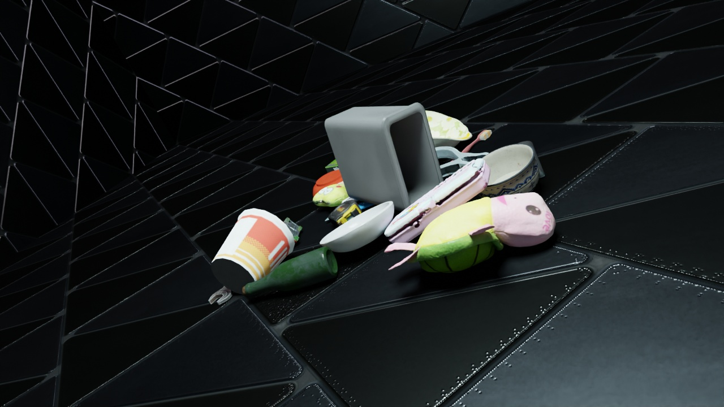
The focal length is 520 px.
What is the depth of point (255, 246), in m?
0.923
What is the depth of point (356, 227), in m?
0.908
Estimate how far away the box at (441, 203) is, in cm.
84.8
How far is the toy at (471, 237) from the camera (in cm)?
73.2
